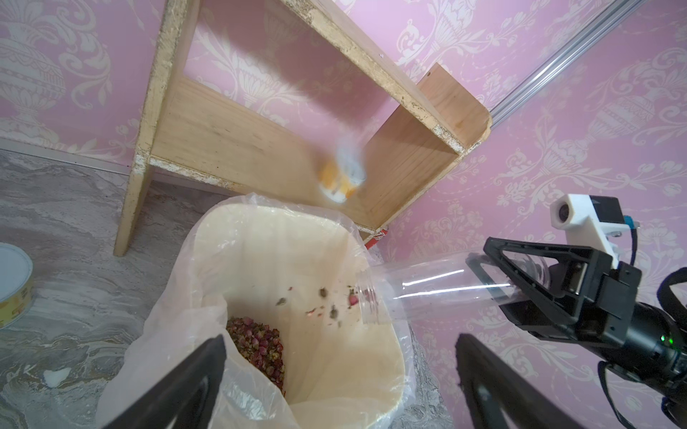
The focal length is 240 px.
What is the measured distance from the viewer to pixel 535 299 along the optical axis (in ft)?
0.679

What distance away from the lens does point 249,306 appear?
399 mm

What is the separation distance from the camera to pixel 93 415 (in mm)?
277

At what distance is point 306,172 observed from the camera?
1.483ft

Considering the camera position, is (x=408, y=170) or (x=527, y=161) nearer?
(x=408, y=170)

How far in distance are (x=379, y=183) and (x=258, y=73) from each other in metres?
0.301

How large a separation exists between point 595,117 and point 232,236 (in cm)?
80.9

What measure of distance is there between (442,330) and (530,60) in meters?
0.726

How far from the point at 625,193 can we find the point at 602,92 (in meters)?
0.229

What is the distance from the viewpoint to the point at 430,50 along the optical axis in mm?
507

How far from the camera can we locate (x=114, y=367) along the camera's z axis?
12.12 inches

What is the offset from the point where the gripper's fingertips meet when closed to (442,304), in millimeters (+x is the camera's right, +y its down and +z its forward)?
(96, 33, 134)

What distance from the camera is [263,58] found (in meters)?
0.423

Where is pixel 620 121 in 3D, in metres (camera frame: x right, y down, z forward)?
(0.620, -0.186, 0.533)

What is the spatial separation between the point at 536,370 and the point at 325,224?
0.641m

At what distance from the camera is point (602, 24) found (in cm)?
55.9

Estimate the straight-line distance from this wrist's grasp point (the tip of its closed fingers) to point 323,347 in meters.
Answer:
0.259

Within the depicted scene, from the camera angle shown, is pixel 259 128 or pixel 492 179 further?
pixel 492 179

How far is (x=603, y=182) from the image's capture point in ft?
1.771

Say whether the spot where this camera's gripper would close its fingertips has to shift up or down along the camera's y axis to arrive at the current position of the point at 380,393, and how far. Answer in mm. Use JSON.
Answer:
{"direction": "down", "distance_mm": 112}

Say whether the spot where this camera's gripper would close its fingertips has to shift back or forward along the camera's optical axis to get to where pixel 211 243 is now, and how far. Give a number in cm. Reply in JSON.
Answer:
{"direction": "forward", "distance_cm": 10.8}

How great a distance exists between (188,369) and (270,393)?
0.141 metres

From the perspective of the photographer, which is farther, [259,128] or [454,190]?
[454,190]

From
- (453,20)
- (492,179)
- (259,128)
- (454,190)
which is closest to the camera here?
(259,128)

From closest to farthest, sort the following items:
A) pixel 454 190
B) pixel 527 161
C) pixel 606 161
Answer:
pixel 606 161 < pixel 527 161 < pixel 454 190

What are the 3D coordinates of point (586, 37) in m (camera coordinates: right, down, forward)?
(0.589, -0.390, 0.577)

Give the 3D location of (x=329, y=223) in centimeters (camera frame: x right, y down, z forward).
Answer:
(-1.5, 1.6, 32.2)
